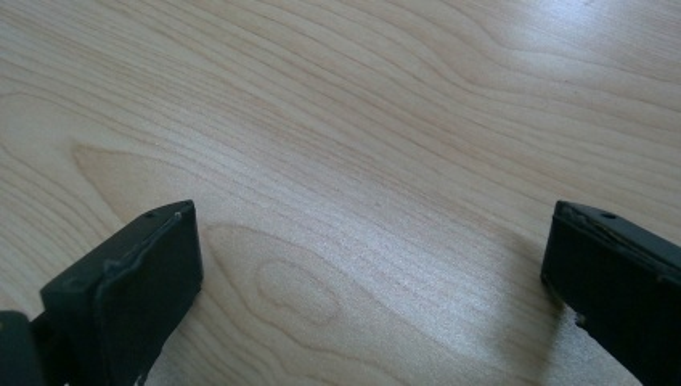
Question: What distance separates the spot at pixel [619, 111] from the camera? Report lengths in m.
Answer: 0.123

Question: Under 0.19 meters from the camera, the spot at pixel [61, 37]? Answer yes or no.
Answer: Yes

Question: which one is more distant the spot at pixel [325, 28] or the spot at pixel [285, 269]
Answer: spot at pixel [325, 28]

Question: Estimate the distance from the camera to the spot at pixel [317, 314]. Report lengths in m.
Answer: 0.093

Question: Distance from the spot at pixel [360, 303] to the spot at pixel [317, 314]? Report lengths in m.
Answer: 0.012

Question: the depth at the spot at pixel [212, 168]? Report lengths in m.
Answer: 0.111

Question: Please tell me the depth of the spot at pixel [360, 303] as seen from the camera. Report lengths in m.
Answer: 0.094

